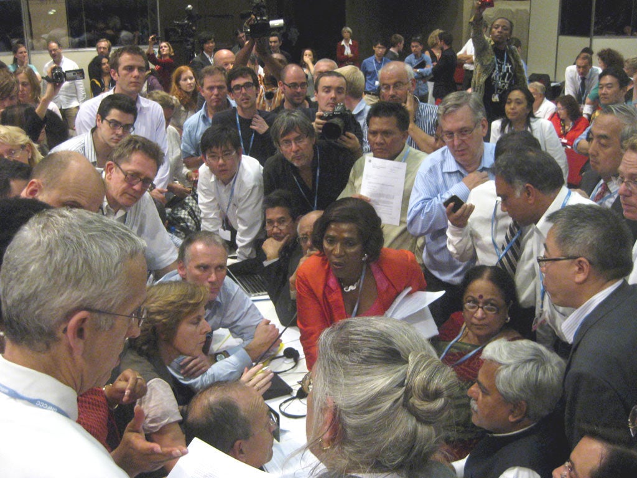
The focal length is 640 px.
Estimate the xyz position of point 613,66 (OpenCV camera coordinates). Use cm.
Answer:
(269, -157, 588)

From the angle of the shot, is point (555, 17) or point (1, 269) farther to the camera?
point (555, 17)

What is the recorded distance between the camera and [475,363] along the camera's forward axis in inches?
97.0

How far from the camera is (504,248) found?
2643 mm

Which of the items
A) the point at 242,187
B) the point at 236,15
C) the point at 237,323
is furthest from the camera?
the point at 236,15

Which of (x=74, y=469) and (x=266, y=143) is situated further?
(x=266, y=143)

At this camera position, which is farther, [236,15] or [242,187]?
[236,15]

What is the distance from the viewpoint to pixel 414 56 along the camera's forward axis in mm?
9648

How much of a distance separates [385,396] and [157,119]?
358 cm

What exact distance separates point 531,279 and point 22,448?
208 cm

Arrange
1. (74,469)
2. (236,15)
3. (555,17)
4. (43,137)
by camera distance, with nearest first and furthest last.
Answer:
(74,469)
(43,137)
(555,17)
(236,15)

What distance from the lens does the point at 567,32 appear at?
10.6 m

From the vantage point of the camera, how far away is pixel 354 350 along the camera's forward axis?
1226 mm

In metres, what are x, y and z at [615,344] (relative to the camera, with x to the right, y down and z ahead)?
(0.79, 0.28, 1.70)

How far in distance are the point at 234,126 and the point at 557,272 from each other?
9.26ft

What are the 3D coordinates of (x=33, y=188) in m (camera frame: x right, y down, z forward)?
(-0.90, -0.16, 2.04)

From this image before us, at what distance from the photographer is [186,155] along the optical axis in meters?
4.82

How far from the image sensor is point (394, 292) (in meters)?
2.51

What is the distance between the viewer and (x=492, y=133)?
4496mm

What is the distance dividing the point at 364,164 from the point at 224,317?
1.10 meters

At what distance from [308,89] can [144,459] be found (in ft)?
21.3

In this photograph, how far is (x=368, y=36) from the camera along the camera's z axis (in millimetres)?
14539

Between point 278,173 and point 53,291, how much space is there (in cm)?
270
